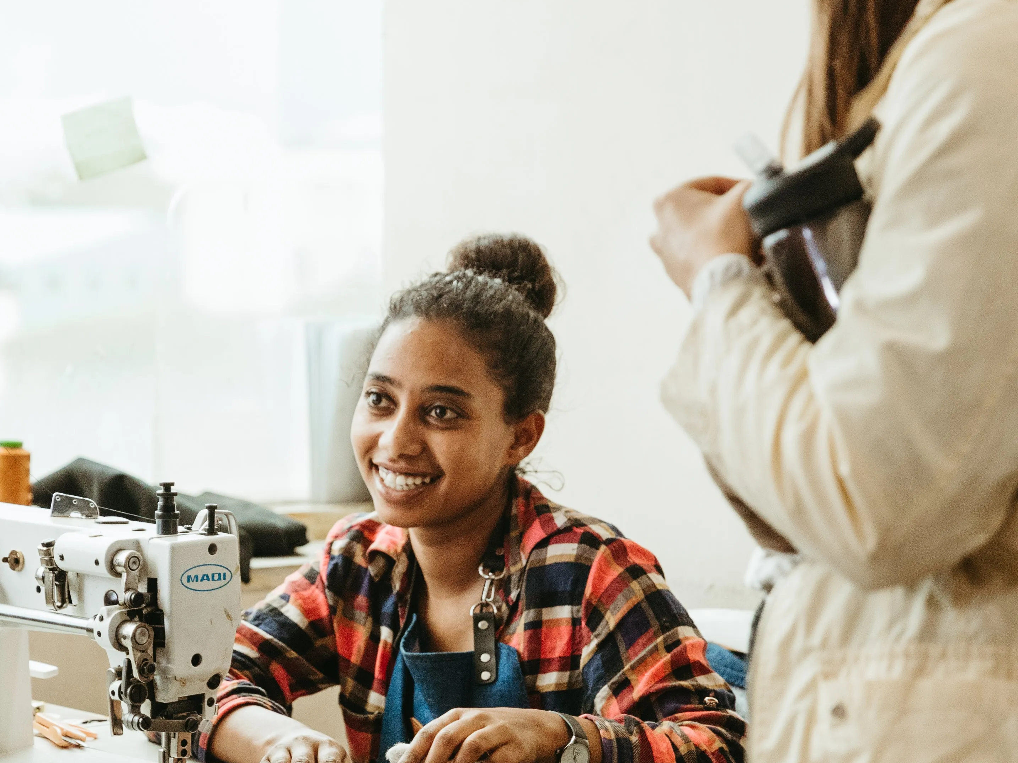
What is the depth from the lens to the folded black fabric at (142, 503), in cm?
568.5
